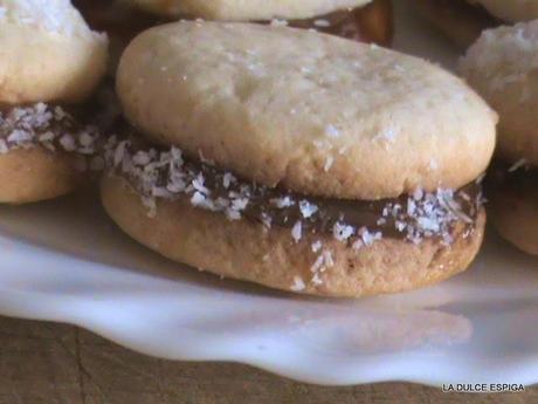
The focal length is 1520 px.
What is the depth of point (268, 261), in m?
0.195
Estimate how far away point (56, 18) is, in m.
0.209
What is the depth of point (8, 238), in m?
0.203
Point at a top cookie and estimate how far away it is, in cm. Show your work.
Position in the image: (307, 109)
Edge pixels: (121, 74), (492, 148)
Size in pixels = sqrt((492 - 121)**2 + (148 - 74)**2) = 378 px
Actual size ~ 4.9 cm
Distance from the camera = focal length * actual size / size in pixels = 1520 * 4.9 / 378 = 19.7 cm
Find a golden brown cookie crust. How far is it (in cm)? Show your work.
Position in the image: (283, 252)
Edge pixels: (111, 217), (462, 269)
Size in pixels = sqrt((462 - 111)**2 + (269 - 217)**2) = 355 px
Actual size ~ 4.6 cm
Distance from the camera = focal length * actual size / size in pixels = 1520 * 4.6 / 355 = 19.7 cm
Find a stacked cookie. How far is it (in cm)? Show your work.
Position in the image: (298, 158)
Edge pixels: (126, 116), (481, 193)
Size in pixels = sqrt((481 - 126)**2 + (193 - 116)**2) = 363 px
Actual size ~ 4.7 cm
Distance from the camera = focal length * actual size / size in pixels = 1520 * 4.7 / 363 = 19.7 cm
